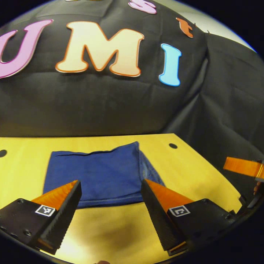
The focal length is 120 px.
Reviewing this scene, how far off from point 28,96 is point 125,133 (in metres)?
0.496

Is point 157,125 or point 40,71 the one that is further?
point 157,125

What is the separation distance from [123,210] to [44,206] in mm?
305

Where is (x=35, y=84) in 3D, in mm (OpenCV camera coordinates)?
(-337, -202, 281)

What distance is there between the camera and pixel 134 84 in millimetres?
456

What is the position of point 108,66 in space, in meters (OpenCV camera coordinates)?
(-0.077, -0.278, 0.365)

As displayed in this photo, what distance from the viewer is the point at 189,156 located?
62.7 cm

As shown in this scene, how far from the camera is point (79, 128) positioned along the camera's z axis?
486 mm

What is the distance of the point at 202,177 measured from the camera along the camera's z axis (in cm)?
47.6

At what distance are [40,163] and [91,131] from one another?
284 mm

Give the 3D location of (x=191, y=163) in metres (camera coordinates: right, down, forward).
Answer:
(0.341, 0.193, 0.579)

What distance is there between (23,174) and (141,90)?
61.9 centimetres

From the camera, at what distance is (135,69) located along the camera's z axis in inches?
16.36

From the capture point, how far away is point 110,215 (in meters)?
0.252

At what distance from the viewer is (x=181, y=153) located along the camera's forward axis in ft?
2.086

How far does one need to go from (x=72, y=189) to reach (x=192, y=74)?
2.467 ft

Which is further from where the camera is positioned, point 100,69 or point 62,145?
point 62,145

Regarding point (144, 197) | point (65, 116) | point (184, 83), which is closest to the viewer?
point (144, 197)

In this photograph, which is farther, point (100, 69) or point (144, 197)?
point (100, 69)

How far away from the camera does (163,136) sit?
75.1 cm

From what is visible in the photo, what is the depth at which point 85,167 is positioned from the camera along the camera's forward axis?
39.2 centimetres

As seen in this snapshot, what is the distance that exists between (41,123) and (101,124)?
0.271m

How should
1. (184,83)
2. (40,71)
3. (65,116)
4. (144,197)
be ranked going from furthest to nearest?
(184,83)
(65,116)
(40,71)
(144,197)
